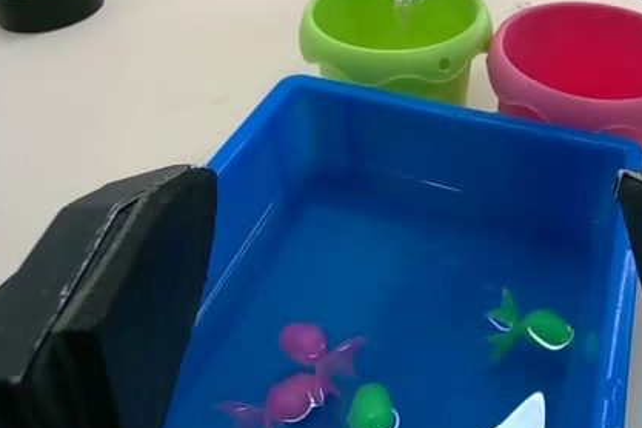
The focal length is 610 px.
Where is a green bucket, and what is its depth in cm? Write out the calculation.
Pixel: (337, 19)
Opposite edges: (305, 12), (485, 49)
Apparent size = √((485 - 305)² + (49 - 12)²) = 184 px
Physical size ≈ 10.9 cm
Distance from the camera = focal length × physical size / apparent size = 610 × 10.9 / 184 = 36.1 cm
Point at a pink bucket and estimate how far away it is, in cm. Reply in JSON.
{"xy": [575, 65], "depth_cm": 38.8}
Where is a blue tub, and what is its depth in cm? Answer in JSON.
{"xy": [379, 214], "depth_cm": 34.6}
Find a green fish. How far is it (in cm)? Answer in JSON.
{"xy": [373, 419], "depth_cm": 24.3}
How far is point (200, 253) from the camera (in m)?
0.088
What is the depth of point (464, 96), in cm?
35.7
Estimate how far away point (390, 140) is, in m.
0.326
